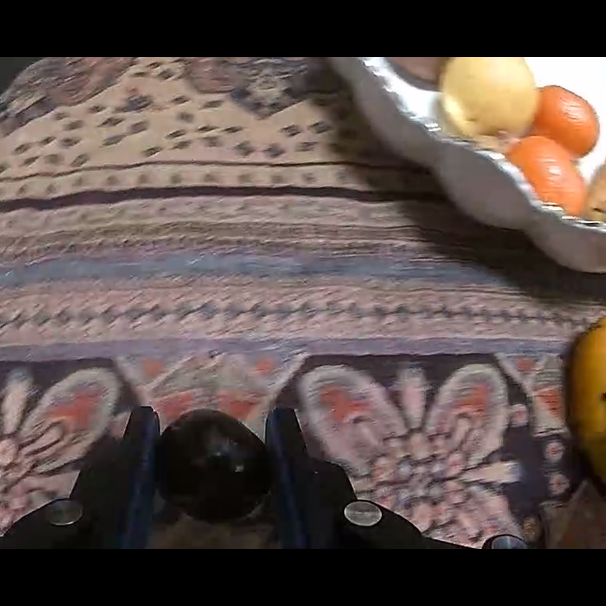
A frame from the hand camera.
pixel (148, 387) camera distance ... 16.9 cm.
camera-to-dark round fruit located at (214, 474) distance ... 10.4 cm.
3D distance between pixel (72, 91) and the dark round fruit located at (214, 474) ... 25.5 cm.
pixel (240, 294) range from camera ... 19.5 cm.
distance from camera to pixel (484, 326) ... 20.4 cm.
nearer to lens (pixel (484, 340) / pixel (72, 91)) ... Pixel (484, 340).
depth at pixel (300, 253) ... 21.0 cm.
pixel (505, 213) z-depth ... 18.1 cm.
